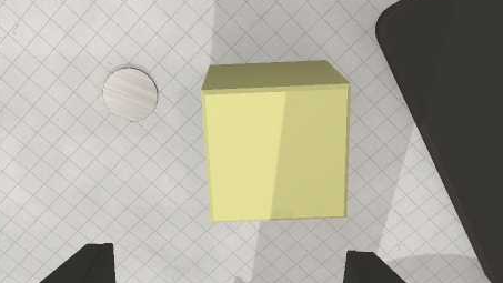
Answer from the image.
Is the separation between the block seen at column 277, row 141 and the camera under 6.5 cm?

No

